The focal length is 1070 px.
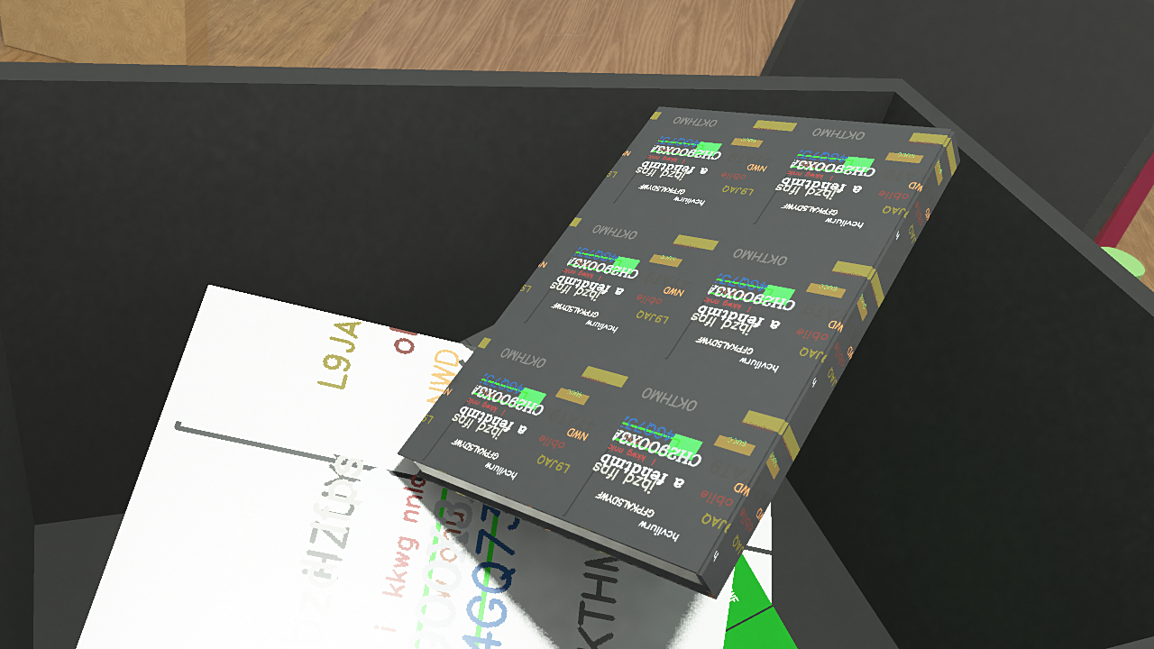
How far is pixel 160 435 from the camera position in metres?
0.346

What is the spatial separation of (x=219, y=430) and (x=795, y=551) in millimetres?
316

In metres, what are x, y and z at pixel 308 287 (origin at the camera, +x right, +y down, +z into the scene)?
(-0.111, -0.016, 0.445)

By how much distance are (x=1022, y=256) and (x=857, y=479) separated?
15.5cm

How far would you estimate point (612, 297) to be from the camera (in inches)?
14.29

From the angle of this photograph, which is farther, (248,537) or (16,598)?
(16,598)

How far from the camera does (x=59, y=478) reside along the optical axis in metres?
0.464

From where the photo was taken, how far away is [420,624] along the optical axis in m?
0.337

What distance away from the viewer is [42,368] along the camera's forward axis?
16.76 inches

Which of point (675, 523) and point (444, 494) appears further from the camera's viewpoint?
point (444, 494)

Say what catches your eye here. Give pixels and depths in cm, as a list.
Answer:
- book (686, 334): 33.8 cm

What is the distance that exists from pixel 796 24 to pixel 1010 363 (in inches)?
23.58

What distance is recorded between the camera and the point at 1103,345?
0.396 meters

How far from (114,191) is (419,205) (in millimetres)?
115

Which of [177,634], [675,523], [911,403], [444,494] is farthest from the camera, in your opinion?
[911,403]

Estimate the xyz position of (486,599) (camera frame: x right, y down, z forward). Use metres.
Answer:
(-0.029, 0.089, 0.347)

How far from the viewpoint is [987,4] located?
84.4cm

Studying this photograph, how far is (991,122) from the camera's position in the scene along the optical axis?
2.791 ft
